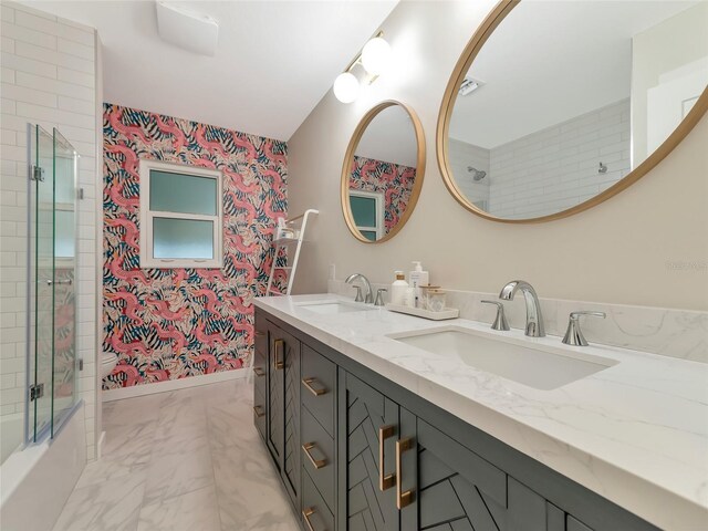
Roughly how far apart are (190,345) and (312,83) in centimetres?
250

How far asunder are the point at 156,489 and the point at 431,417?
168 centimetres

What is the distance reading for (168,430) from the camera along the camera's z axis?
81.8 inches

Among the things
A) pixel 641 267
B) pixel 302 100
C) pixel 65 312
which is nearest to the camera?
pixel 641 267

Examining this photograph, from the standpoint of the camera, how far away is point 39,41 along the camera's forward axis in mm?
1734

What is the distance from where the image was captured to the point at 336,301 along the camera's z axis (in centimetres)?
187

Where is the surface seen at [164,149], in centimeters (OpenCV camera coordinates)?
(-171, -104, 279)

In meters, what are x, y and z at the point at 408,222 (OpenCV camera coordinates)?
(0.27, -0.21, 1.53)

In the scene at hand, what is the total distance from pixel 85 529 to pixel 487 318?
1.85 m

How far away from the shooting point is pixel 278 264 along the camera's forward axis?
3.30 m

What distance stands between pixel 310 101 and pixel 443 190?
177 cm

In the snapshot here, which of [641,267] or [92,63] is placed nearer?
[641,267]

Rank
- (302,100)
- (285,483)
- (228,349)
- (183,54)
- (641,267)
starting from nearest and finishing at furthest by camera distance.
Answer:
(641,267), (285,483), (183,54), (302,100), (228,349)

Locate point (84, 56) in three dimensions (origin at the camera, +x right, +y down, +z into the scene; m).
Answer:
(-1.58, -1.23, 1.82)

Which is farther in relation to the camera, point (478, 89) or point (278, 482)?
point (278, 482)

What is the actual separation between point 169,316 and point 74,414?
1220 mm

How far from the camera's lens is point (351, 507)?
0.84 meters

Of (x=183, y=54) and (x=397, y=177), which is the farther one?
(x=183, y=54)

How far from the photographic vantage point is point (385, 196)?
68.4 inches

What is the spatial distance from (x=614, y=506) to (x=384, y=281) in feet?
4.62

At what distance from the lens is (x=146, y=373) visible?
269 centimetres

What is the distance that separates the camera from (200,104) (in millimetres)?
2590

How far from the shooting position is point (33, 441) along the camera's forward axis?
4.21 feet
